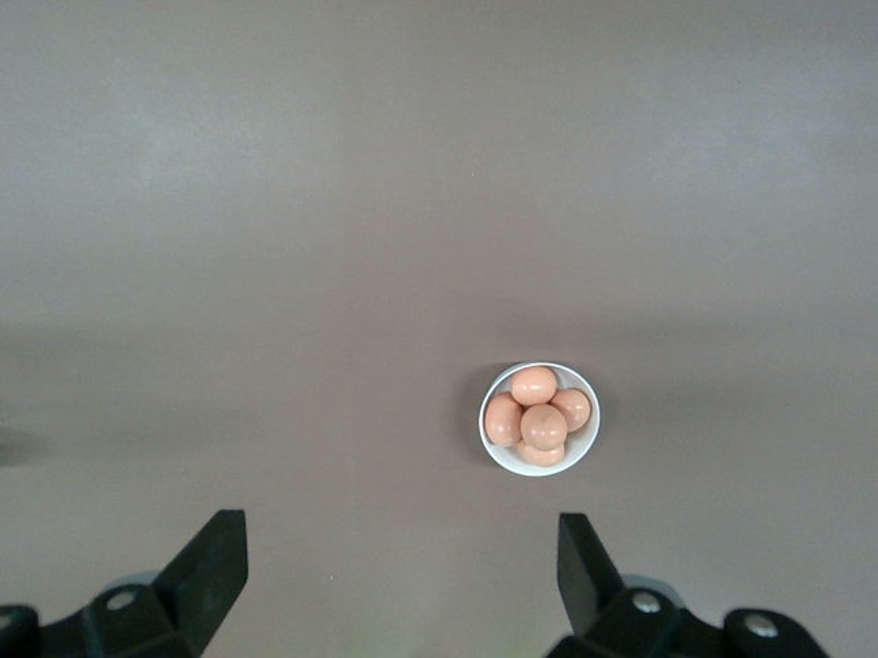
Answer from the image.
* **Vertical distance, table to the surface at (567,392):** 1 inch
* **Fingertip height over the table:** 15 inches
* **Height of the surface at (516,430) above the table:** 2 inches
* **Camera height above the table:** 21 inches
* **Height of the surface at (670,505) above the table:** 0 inches
